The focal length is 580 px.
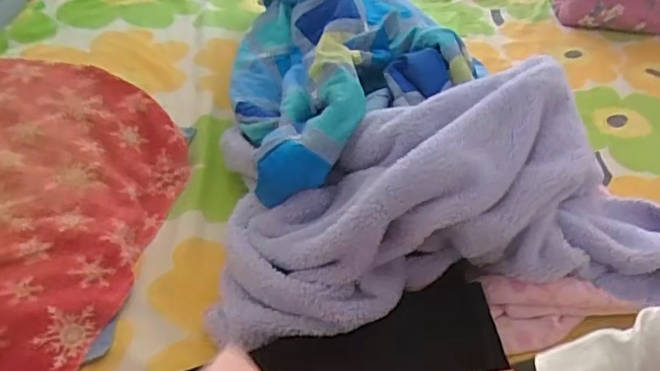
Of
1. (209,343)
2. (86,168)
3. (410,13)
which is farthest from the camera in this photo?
(410,13)

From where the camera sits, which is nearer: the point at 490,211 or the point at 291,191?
the point at 490,211

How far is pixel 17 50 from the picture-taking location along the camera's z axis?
1.249 metres

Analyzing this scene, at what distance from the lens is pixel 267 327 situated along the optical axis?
65.4cm

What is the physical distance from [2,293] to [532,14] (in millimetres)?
1292

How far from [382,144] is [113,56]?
71.9 cm

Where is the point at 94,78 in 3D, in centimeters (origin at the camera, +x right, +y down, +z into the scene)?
(-34.6, -16.0, 97.0)

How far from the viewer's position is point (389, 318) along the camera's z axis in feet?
2.246

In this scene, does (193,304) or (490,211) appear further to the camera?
(193,304)

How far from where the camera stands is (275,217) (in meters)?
0.713

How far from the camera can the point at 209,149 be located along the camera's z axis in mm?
951

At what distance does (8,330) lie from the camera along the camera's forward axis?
68.0 centimetres

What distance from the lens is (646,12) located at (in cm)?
131.3

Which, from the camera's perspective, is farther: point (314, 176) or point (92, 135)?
point (92, 135)

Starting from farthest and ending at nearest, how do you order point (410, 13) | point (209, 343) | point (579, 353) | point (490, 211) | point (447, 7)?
point (447, 7)
point (410, 13)
point (209, 343)
point (490, 211)
point (579, 353)

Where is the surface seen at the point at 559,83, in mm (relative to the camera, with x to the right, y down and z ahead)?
(292, -129, 699)

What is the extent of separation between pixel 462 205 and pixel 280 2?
2.442ft

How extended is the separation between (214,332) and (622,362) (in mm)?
477

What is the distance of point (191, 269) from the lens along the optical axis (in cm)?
77.2

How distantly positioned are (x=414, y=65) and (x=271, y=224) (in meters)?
0.321

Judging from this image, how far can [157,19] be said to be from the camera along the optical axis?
139.8 cm

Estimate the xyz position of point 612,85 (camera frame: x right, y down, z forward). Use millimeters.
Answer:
(616, -219, 1184)

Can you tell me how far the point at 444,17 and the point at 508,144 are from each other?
2.800 ft
